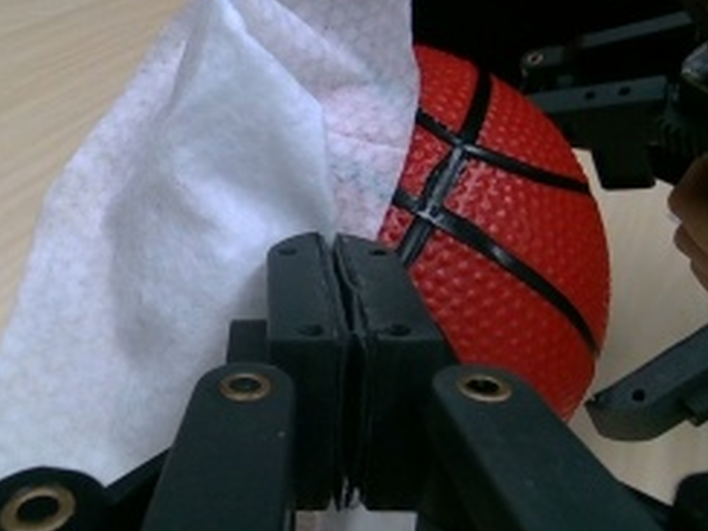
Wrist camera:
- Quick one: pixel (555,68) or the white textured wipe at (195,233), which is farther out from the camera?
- Pixel (555,68) is the farther one.
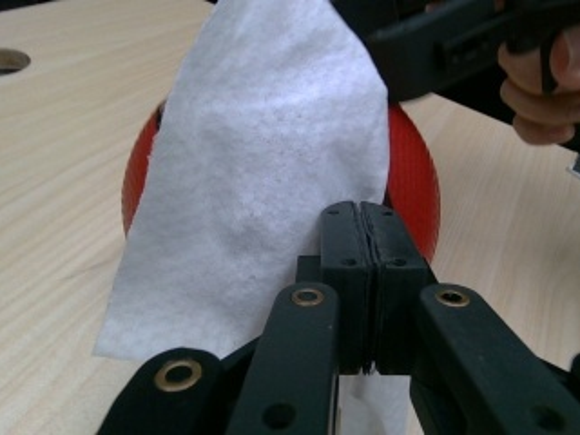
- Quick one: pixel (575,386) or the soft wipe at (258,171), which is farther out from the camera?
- The soft wipe at (258,171) is the farther one.
